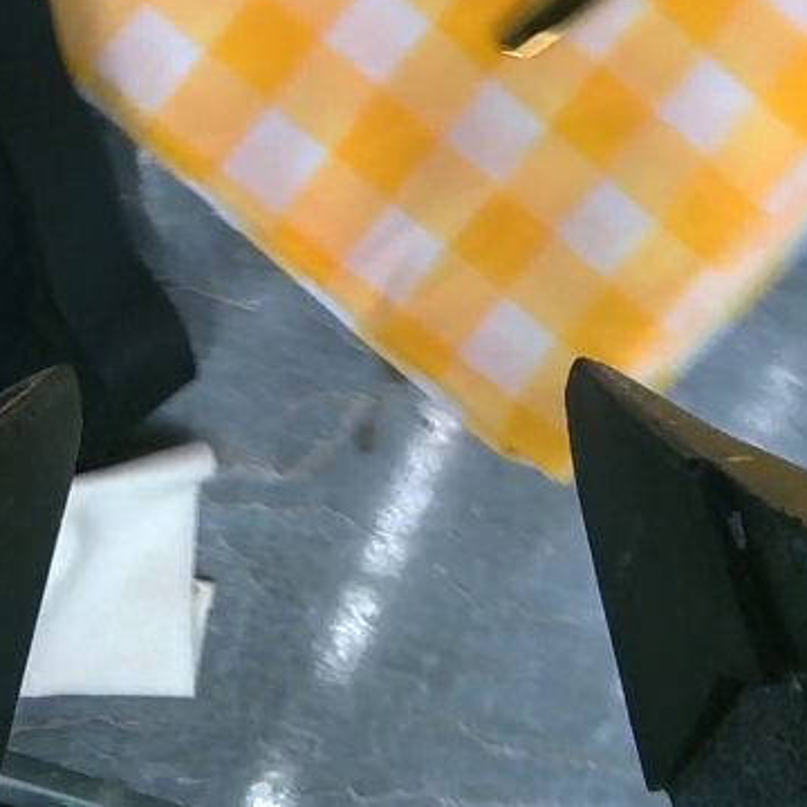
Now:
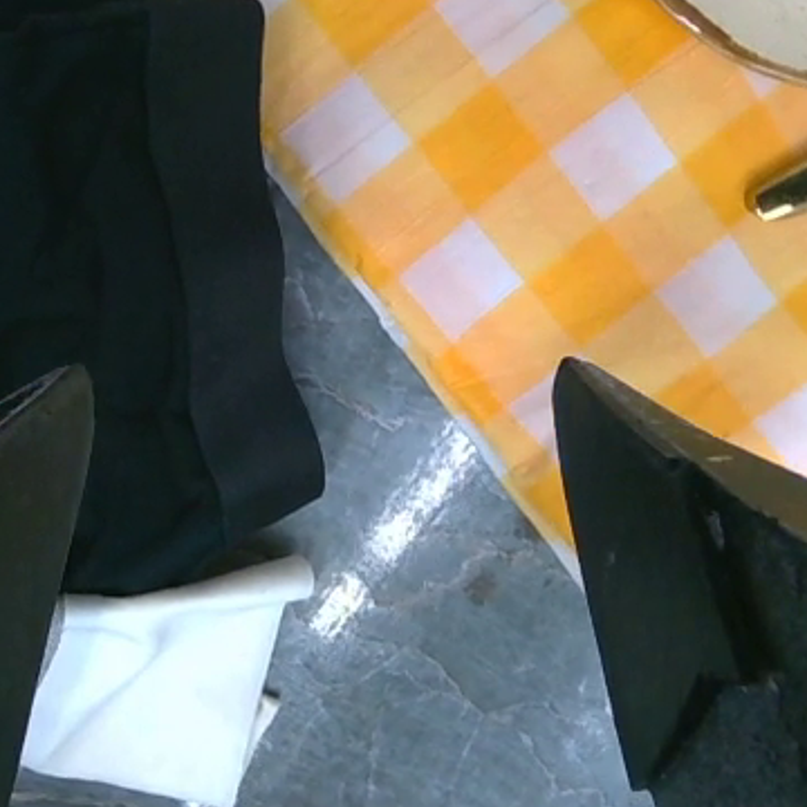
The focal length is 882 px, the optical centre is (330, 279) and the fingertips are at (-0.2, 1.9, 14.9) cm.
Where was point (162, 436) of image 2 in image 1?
[36, 332]
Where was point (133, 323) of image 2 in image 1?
out of view
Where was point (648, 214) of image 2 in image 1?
[419, 72]
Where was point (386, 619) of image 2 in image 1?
[290, 484]
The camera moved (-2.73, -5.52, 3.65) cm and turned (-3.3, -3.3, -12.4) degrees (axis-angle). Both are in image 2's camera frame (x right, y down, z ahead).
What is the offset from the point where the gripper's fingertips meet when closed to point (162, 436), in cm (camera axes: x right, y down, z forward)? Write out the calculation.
Same point in image 1: (36, 332)
Lens distortion: small
With the camera's turn undone = (36, 332) rotated by (3.3, 3.3, 12.4) degrees = (92, 223)
Shift in y = 223 - 436 = -213 px
Pixels from centre = 223 - 279 = -56 px
Depth = (focal length * move down - pixels from centre * move ahead) / shift = (882 * (-5.52) - (-56) * 3.65) / (-213) = (-4868.64 - (-204.4)) / (-213) = -4664.24 / (-213) = 21.9 cm
Right of the camera = (x - centre x) * depth / focal length = (162 - 330) * 21.9 / 882 = -4.2 cm
Down from the camera = (y - centre y) * depth / focal length = (436 - 279) * 21.9 / 882 = 3.9 cm
Offset = (right, down, depth) - fingertips = (-4.2, 3.9, 21.9) - (-0.2, 1.9, 14.9) = (-4.0, 2.0, 7.0) cm
Between the fingers? no
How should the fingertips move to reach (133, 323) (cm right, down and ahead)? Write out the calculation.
Same point in image 1: out of view, so can't triangulate
Depth ~ 19.7 cm
Right of the camera = (x - centre x) * depth / focal length = (133 - 330) * 19.7 / 882 = -4.4 cm
Down from the camera = (y - centre y) * depth / focal length = (323 - 279) * 19.7 / 882 = 1.0 cm
Offset = (right, down, depth) - fingertips = (-4.4, 1.0, 19.7) - (-0.2, 1.9, 14.9) = (-4.2, -0.9, 4.8) cm
Between the fingers? no
